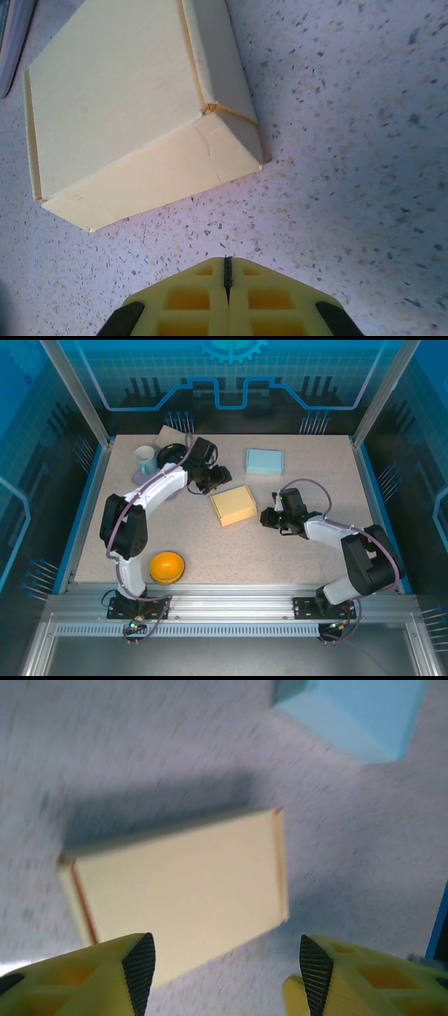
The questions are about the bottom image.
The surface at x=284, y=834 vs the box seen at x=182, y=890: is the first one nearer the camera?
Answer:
No
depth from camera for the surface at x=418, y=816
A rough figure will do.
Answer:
0.41m
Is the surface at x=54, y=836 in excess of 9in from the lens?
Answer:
No
